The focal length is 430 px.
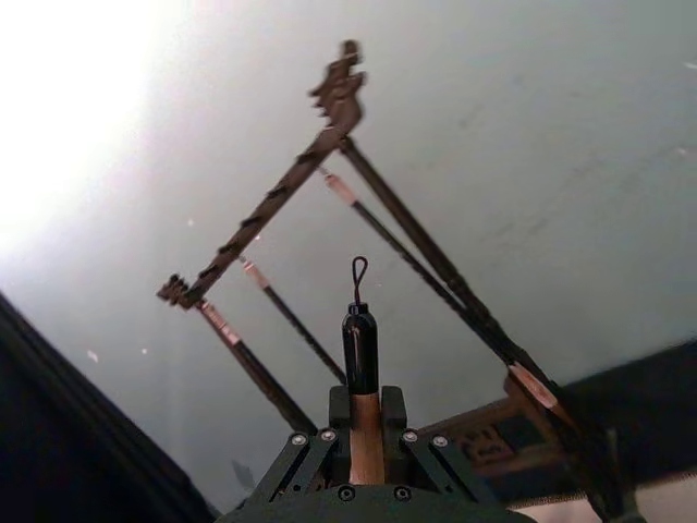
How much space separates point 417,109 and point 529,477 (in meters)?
0.36

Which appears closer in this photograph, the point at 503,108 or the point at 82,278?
the point at 503,108

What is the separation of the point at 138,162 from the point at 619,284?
2.051ft

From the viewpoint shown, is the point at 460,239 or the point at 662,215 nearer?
the point at 662,215

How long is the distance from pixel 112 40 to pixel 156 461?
2.837ft

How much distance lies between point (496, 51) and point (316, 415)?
1.847 feet

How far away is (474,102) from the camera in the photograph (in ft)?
1.29

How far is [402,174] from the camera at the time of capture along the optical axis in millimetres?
453

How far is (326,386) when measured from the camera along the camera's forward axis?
647mm

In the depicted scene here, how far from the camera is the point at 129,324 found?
0.82 meters

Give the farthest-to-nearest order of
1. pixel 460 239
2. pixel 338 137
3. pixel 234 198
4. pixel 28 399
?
pixel 28 399 > pixel 234 198 > pixel 460 239 > pixel 338 137

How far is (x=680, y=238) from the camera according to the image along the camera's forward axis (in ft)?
1.20

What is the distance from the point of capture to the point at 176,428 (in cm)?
91.4

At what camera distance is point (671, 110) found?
0.33m

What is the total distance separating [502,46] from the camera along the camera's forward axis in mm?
364

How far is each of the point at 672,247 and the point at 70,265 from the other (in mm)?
934

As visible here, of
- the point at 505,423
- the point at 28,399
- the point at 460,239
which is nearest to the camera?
the point at 505,423

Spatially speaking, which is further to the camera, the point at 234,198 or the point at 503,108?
the point at 234,198

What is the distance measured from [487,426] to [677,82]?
303 mm

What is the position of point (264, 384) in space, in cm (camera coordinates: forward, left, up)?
(43.6, 8.3, -12.4)

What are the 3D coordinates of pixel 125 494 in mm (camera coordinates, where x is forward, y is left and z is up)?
(957, 496, -523)

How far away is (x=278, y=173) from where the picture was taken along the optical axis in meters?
0.52

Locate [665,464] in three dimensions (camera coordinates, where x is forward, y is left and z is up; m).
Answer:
(0.309, -0.233, -0.147)
